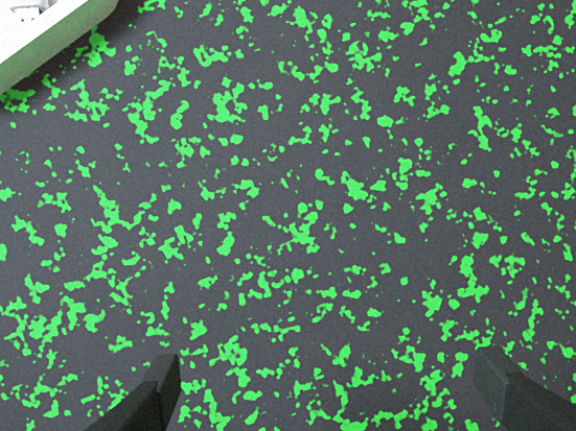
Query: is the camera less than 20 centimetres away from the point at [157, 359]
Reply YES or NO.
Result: YES.
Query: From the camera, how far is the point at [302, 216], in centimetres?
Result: The point at [302, 216] sits 23.8 centimetres from the camera.
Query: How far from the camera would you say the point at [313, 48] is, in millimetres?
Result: Along the camera's viewing axis, the point at [313, 48] is 243 millimetres out.
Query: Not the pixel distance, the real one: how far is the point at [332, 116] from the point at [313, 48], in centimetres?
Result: Going straight from the point at [332, 116] to the point at [313, 48] covers 4.0 centimetres.
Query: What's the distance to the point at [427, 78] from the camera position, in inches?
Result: The z-distance from the camera to the point at [427, 78] is 9.7 inches.
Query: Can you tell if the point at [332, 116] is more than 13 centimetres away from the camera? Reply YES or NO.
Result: YES.
